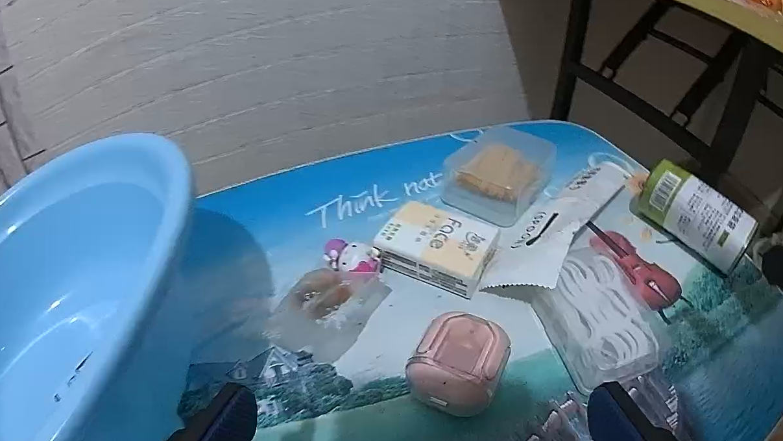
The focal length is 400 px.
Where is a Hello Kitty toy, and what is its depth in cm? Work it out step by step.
Pixel: (345, 256)
Opposite edges: (324, 253), (378, 258)
Size in pixels = √((378 - 324)² + (258 - 253)²) = 54 px
Physical size ≈ 3.3 cm
Depth = focal length · physical size / size in pixels = 400 · 3.3 / 54 = 24.4 cm
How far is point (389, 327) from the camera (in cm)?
21.4
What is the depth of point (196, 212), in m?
0.289
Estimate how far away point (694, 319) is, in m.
0.213
